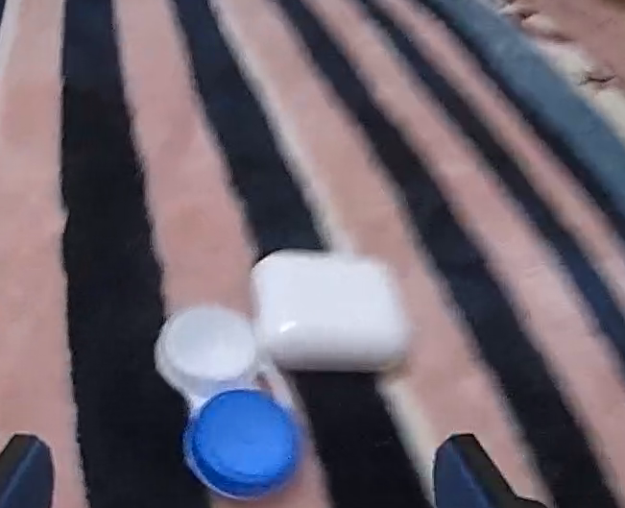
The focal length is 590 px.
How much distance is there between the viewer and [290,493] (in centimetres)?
15.7

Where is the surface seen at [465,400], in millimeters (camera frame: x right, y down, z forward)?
(54, 50, 195)

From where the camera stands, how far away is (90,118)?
0.809 ft

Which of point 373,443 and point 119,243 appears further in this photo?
point 119,243

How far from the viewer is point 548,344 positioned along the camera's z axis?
22.4cm

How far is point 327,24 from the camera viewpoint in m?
0.374

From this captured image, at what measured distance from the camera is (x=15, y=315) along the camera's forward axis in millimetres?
169

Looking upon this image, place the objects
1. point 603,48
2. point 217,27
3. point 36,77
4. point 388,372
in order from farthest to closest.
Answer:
point 603,48, point 217,27, point 36,77, point 388,372

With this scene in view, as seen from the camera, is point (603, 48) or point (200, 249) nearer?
point (200, 249)

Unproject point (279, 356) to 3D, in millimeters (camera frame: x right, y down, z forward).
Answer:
(-10, 32, 180)

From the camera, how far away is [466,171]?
29.0cm

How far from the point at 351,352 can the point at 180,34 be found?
0.227 m

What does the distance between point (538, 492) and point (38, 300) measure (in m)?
0.177

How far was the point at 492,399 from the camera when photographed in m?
0.198

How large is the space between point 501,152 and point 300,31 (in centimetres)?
14.6

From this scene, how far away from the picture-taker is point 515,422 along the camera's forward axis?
194 mm

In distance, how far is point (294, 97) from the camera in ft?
0.973

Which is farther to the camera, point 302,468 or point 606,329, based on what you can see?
point 606,329

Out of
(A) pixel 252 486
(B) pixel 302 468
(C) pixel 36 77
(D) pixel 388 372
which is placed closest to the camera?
(A) pixel 252 486

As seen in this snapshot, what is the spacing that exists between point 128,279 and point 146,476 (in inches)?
2.76

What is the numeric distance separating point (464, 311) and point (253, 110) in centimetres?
13.8

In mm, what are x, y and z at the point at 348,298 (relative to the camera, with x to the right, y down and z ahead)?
(12, 14, 193)

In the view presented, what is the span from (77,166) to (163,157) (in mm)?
36
